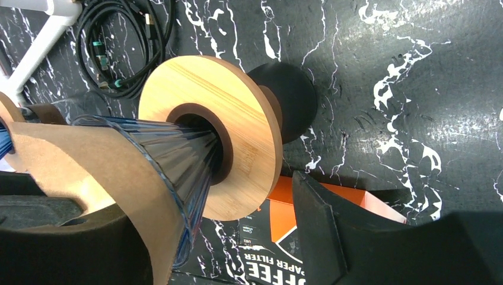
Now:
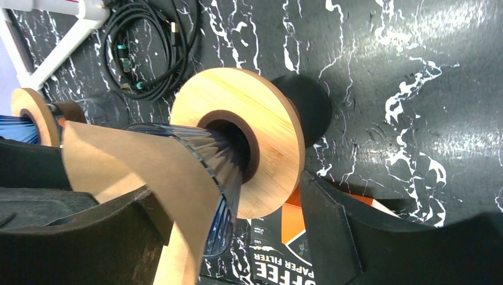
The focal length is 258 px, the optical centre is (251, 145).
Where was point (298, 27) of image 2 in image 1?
[277, 10]
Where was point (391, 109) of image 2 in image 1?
[380, 94]
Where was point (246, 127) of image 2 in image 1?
[216, 121]
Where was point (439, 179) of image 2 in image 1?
[433, 167]
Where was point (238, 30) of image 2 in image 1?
[215, 18]
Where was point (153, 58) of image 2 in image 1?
[130, 54]
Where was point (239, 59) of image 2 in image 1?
[218, 49]
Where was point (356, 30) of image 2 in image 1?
[339, 10]
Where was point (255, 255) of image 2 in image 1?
[246, 254]
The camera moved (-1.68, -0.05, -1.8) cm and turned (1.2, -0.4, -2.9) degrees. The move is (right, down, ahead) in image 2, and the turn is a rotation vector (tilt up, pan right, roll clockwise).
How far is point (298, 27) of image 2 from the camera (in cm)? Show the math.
Same point in image 1: (277, 10)
Lens distortion: small
Without the rotation = (277, 10) rotated by (-1.2, 0.4, 2.9) degrees = (285, 18)
Disparity in x = 285 - 298 = -13 px
Pixels from centre = 285 - 251 = 34 px
Depth = (focal length * move right - pixels from centre * move ahead) / disparity = (258 * (-1.68) - 34 * (-1.8)) / (-13) = (-433.44 - (-61.2)) / (-13) = -372.24 / (-13) = 28.6 cm
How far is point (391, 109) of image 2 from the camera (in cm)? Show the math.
Same point in image 1: (380, 94)
Lens distortion: small
Without the rotation = (380, 94) rotated by (-1.2, 0.4, 2.9) degrees = (384, 106)
Disparity in x = 384 - 391 = -7 px, too small to triangulate
Estimated depth ≈ 26.1 cm
